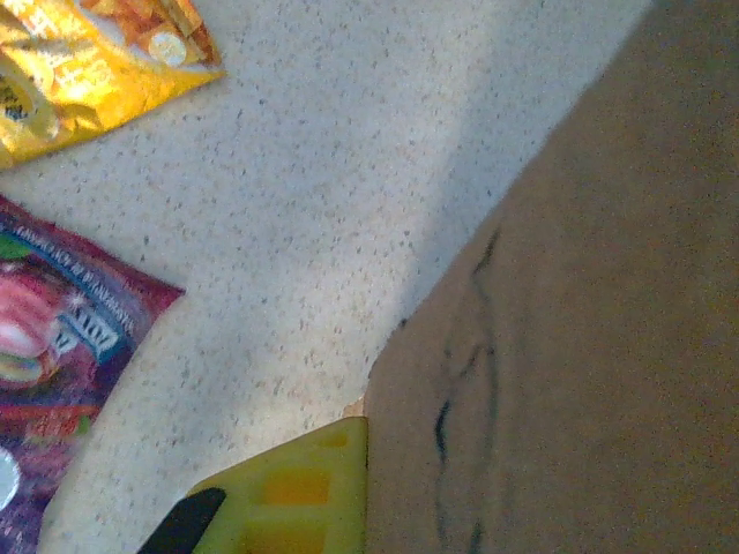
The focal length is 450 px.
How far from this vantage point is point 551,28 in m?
0.392

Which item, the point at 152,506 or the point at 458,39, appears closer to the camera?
the point at 152,506

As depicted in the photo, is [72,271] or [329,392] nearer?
[72,271]

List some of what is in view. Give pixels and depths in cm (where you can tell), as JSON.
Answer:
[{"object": "cardboard", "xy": [601, 323]}, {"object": "yellow packet", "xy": [81, 69], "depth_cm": 25.6}]

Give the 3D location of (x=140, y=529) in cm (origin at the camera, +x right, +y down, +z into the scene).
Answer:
(-12.8, 14.1, 24.8)

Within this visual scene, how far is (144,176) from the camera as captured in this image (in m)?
0.277

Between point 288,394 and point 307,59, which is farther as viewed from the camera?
point 307,59

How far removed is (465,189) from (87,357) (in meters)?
0.268

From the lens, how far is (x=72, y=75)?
10.10 inches

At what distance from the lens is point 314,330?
0.960ft

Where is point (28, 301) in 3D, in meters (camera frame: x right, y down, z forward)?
(-0.170, 0.013, 0.222)

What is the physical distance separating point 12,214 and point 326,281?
17.8cm

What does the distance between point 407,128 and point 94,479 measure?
300 mm

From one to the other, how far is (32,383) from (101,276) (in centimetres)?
6.0

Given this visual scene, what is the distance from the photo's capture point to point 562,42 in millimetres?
394

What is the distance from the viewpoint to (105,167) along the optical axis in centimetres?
27.1

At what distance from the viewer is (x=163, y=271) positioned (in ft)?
0.890

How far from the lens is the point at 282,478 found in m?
0.070
